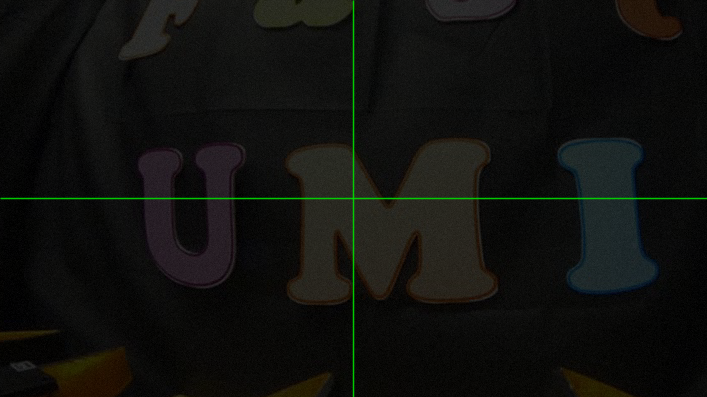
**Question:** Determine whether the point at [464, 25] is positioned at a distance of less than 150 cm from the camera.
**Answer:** yep

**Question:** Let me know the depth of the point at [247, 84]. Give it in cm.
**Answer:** 77.9 cm

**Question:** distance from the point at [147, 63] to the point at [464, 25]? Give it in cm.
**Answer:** 74.1 cm

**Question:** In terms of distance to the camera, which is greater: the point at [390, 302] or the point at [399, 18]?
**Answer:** the point at [399, 18]

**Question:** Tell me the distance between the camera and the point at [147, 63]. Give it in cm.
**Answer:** 84.2 cm

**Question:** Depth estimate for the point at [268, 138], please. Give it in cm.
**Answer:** 76.0 cm

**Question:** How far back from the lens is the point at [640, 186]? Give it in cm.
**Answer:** 58.0 cm

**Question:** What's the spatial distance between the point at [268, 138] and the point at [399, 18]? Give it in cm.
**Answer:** 39.5 cm

